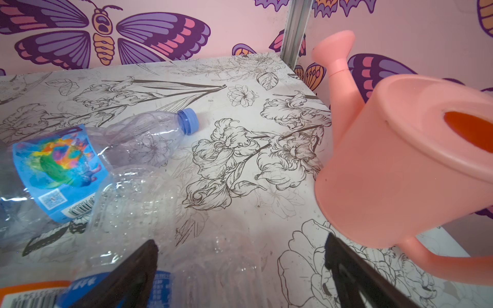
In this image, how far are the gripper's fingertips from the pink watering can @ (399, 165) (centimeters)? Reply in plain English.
Straight-line range from the fingertips to the pink watering can @ (399, 165): 10.7 cm.

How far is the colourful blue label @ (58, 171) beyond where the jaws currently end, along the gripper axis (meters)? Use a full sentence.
The gripper's remaining advance to be level with the colourful blue label @ (58, 171) is 0.054 m.

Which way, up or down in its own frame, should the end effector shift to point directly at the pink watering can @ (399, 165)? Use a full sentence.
In the gripper frame, the vertical direction toward the pink watering can @ (399, 165) is up.

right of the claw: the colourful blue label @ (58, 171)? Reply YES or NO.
NO

